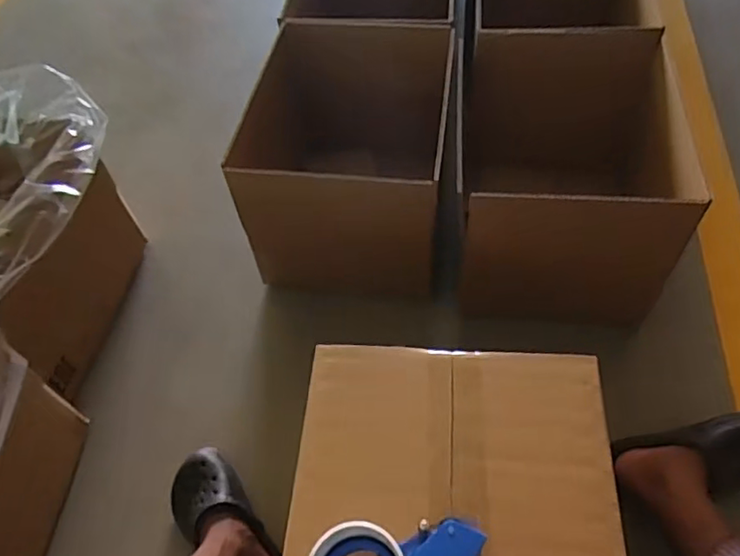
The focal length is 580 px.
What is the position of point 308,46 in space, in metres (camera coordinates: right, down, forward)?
(-0.109, -0.413, 1.036)

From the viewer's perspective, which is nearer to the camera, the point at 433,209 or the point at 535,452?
the point at 535,452

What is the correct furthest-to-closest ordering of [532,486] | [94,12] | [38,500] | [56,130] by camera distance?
[94,12]
[56,130]
[38,500]
[532,486]

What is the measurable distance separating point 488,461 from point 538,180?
0.738m

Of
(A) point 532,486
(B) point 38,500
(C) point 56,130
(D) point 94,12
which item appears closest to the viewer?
(A) point 532,486

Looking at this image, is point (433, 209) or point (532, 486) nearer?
point (532, 486)

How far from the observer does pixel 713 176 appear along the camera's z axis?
117.1cm

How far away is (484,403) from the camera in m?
0.627

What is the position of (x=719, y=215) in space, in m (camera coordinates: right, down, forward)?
(0.692, -0.125, 1.149)

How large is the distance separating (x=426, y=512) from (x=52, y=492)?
591 millimetres

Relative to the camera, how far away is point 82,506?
88.2 cm

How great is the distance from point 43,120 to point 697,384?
1098 mm

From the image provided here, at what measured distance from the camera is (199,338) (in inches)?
41.31

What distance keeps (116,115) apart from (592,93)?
1.071 metres

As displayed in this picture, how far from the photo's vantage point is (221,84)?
1.398 metres

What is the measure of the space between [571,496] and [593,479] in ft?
0.094

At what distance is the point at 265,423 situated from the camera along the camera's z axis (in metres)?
0.991

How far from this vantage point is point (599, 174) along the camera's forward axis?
3.616 ft

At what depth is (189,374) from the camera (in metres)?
1.016

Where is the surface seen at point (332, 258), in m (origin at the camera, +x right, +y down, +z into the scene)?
(-0.066, -0.034, 1.013)

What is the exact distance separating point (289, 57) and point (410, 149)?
1.020ft

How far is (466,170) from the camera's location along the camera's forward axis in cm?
124.5

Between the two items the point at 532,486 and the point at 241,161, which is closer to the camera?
the point at 532,486
